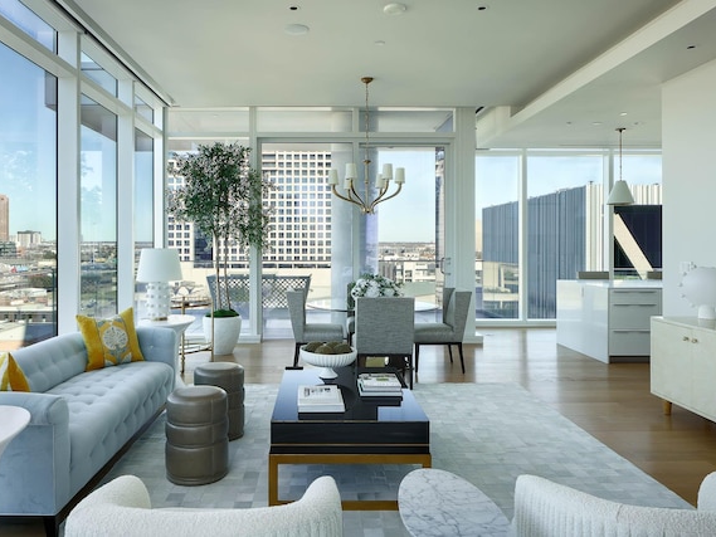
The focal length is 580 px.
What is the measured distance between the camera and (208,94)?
22.3ft

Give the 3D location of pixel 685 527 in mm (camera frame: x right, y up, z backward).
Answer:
(660, -523, -1171)

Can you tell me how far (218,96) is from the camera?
6.85 meters

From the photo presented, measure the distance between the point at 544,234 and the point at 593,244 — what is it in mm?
770

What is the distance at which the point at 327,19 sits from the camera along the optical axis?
4.47 meters

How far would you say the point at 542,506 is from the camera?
1.36 metres

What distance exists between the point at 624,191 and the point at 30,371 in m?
6.50

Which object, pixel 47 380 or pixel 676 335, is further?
pixel 676 335

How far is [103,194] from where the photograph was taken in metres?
5.44

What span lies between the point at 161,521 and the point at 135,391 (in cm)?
241

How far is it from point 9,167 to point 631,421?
465 centimetres

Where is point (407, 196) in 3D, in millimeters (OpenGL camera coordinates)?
(654, 957, -7715)

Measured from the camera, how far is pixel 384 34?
479 centimetres

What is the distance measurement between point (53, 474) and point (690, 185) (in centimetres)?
493

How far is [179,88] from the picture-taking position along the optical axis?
6.50 m

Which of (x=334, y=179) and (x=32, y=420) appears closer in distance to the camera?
(x=32, y=420)

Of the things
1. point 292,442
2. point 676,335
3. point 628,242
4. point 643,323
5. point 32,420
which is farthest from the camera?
point 628,242

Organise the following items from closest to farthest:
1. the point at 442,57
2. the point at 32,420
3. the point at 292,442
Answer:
the point at 32,420
the point at 292,442
the point at 442,57

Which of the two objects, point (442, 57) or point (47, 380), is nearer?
point (47, 380)

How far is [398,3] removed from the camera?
4174mm

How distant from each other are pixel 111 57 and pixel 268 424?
3.70 m

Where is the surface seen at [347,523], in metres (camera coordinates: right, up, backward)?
(-0.05, -1.15, -2.59)

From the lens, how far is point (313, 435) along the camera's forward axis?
278cm
